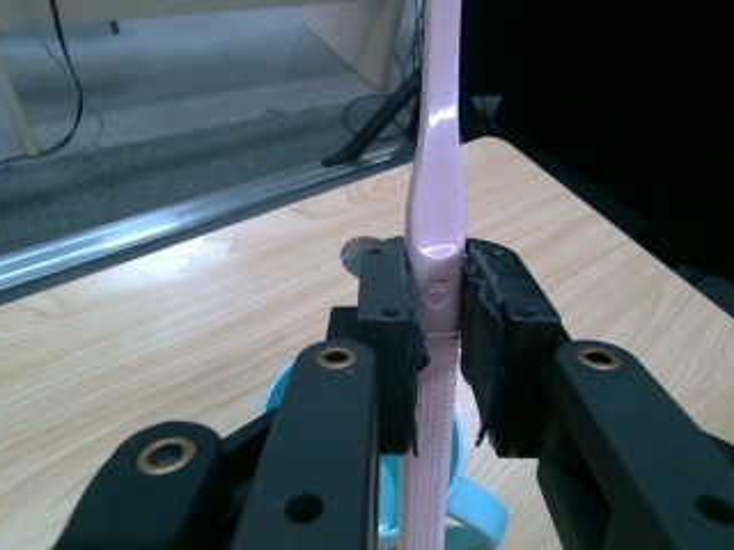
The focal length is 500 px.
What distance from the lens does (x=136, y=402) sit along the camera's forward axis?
0.306 m

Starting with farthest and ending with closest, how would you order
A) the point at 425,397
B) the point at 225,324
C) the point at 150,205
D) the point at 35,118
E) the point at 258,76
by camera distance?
1. the point at 258,76
2. the point at 35,118
3. the point at 150,205
4. the point at 225,324
5. the point at 425,397

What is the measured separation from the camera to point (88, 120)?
1504 mm

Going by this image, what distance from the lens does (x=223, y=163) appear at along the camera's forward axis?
1.486 metres

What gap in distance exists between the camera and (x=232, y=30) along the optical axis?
2030 millimetres

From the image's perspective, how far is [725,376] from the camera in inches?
15.69

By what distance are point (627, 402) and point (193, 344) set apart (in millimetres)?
316

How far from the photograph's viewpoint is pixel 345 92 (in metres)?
1.871

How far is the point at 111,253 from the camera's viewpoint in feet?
3.826

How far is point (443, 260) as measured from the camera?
9.6 centimetres

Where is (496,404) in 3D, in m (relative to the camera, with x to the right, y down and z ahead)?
(0.021, 0.021, 0.080)

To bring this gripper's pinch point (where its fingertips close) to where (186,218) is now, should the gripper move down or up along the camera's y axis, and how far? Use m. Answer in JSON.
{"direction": "up", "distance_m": 0.144}

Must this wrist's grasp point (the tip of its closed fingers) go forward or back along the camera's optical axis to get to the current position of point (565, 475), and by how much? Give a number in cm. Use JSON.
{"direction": "back", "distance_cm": 3.8}

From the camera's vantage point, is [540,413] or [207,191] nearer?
[540,413]

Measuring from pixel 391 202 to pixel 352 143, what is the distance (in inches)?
43.95

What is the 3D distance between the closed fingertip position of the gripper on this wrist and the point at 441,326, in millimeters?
16

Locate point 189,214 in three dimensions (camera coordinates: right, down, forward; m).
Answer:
(-0.453, -0.155, 1.289)

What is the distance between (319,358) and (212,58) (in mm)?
2050

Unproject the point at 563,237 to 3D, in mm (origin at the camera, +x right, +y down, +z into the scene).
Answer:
(192, -37, 480)

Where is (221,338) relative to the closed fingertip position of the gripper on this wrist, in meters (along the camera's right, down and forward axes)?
(-0.114, 0.041, 0.234)

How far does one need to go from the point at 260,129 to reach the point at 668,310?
143.2 cm

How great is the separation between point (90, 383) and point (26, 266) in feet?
3.151

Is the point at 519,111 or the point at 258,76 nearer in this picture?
the point at 519,111

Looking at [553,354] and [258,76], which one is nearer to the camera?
[553,354]

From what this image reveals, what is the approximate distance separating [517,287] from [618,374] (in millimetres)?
22

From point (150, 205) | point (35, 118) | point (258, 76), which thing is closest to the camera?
point (150, 205)

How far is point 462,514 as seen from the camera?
0.667ft
